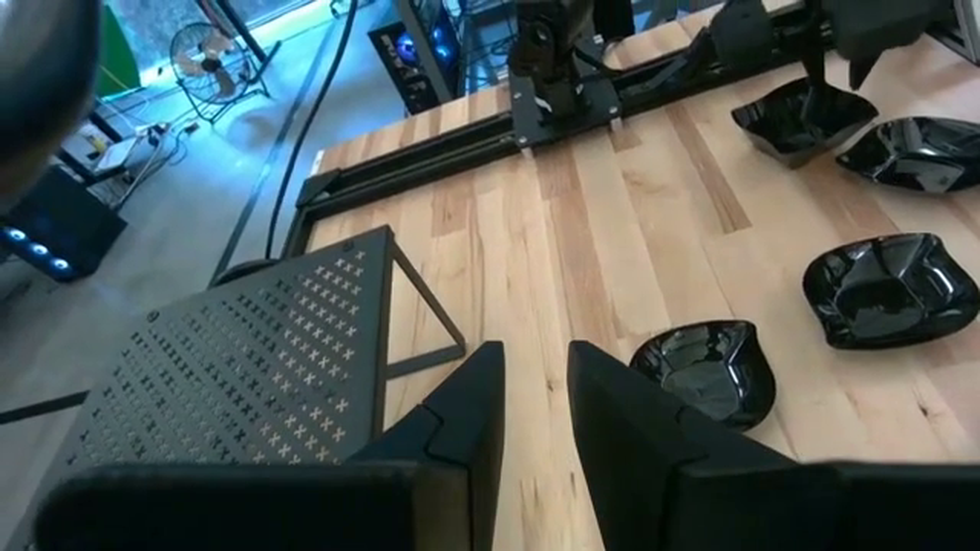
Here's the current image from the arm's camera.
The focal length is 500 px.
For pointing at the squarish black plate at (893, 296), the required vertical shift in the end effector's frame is down.
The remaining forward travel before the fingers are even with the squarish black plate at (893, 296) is 20.2 cm.
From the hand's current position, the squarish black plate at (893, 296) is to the right.
